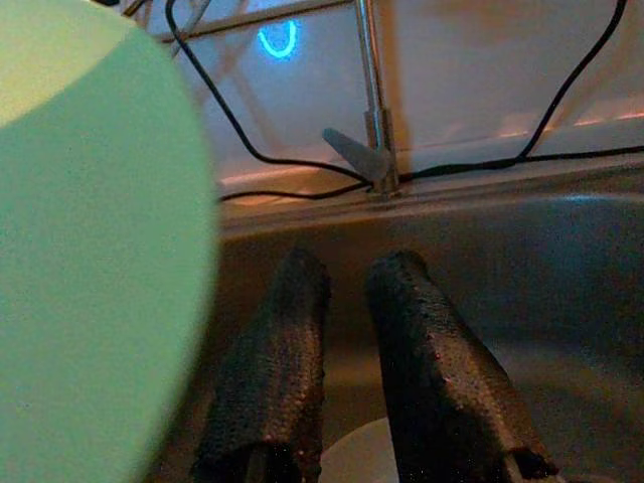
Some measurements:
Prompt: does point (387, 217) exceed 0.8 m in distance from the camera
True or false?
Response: False

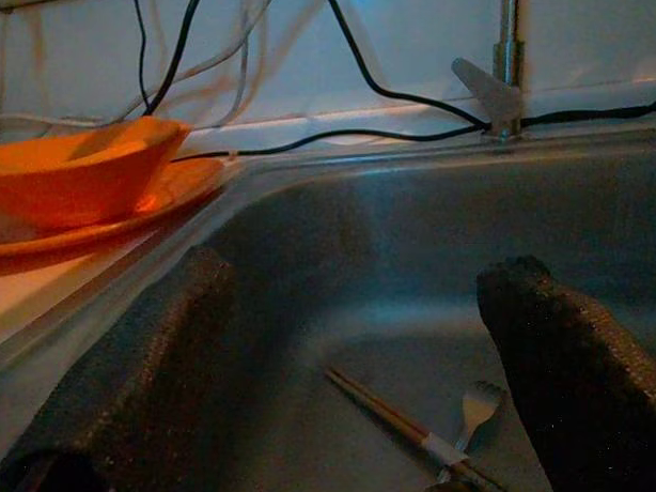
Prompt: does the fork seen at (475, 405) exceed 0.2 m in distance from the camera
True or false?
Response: True

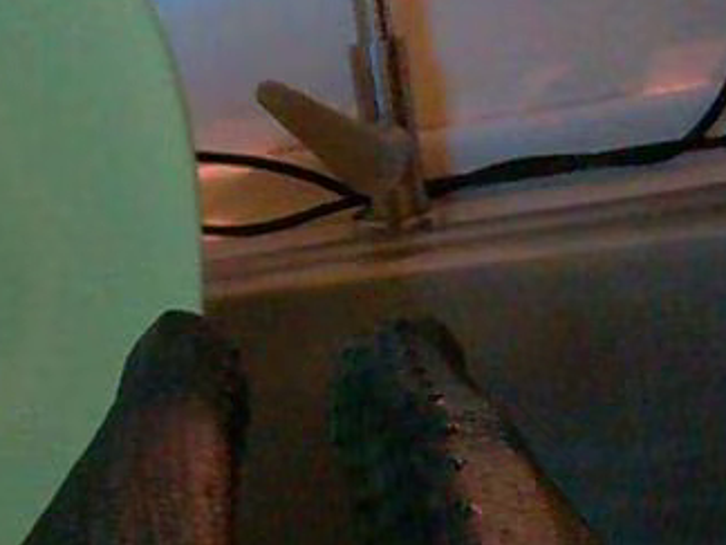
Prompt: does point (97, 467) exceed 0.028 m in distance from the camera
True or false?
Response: True

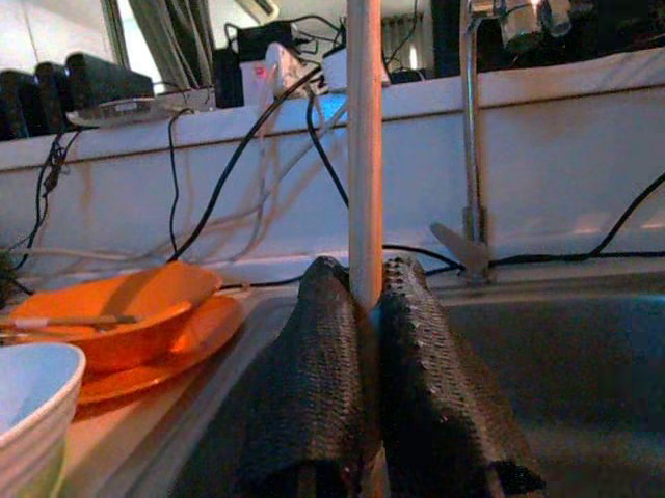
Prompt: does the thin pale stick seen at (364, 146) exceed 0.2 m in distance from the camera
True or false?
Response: False

